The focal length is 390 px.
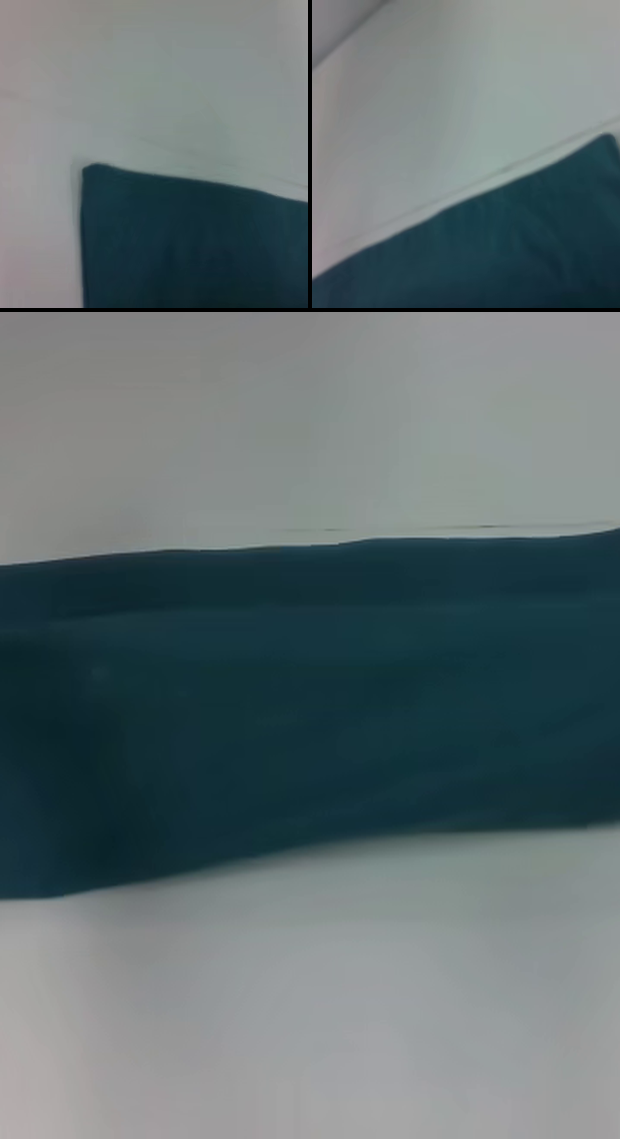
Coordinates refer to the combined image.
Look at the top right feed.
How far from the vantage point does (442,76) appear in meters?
0.61

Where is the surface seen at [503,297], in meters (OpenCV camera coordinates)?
(0.033, 0.128, 0.346)

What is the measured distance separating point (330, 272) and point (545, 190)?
1.177 ft

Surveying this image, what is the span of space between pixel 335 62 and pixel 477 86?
63.7 centimetres

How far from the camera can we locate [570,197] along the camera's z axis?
1.129ft

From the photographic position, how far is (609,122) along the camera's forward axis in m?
0.35

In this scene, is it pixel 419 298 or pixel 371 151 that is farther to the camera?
pixel 371 151

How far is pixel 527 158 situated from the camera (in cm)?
40.4

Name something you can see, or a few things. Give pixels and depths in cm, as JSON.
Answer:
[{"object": "cloth", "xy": [530, 251], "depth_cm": 34.6}]

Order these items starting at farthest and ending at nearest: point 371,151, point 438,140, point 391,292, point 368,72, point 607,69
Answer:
1. point 368,72
2. point 371,151
3. point 438,140
4. point 391,292
5. point 607,69

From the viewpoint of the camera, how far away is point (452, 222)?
44.0 centimetres

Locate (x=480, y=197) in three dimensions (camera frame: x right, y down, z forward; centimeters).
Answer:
(1.6, 4.8, 42.7)

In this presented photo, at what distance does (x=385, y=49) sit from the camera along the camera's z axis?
838 millimetres

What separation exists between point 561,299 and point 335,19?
91.1 cm

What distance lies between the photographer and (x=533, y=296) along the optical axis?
1.062 ft

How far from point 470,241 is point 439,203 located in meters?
0.08

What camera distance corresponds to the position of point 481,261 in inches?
15.13

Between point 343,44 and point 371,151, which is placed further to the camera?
point 343,44
